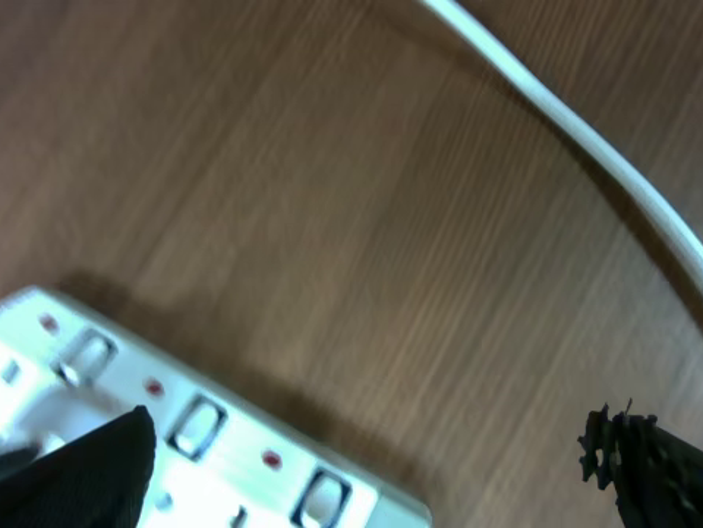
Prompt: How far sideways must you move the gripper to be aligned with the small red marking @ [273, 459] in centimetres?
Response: Left 4.1 centimetres

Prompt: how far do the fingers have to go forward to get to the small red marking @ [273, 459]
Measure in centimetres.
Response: 5.5 centimetres

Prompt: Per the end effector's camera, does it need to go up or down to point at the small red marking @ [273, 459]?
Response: Down

